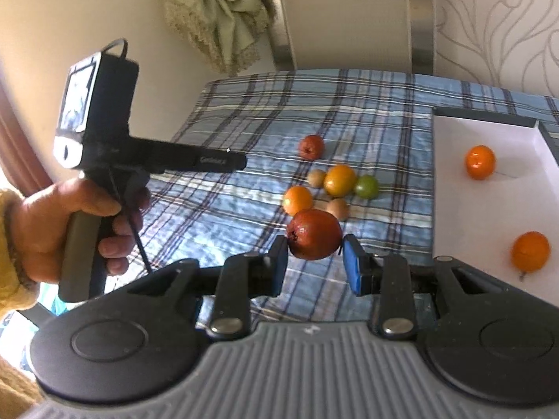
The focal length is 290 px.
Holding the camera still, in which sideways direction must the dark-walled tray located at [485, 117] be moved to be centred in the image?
Left.

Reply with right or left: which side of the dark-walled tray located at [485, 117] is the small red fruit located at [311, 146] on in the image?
Left.

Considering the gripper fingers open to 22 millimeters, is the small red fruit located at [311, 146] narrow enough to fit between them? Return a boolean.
False

